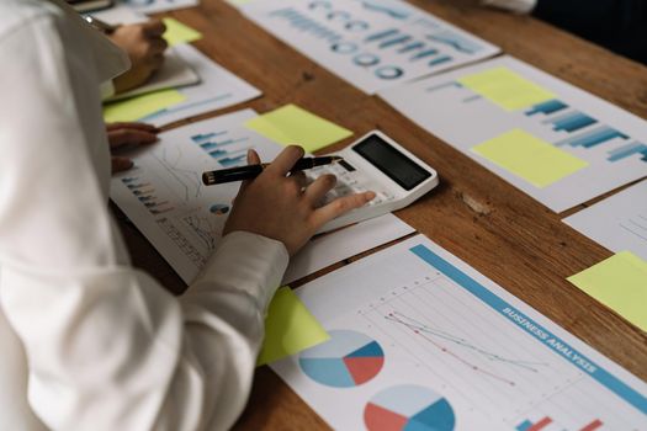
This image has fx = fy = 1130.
The depth of the white paper document at <208, 208> is 1023 millimetres.
Judging from the image, the black pen at <259, 169> is about 121 millimetres long.
The true length of the white paper document at <208, 208>, not its pixel size, is 278 millimetres.
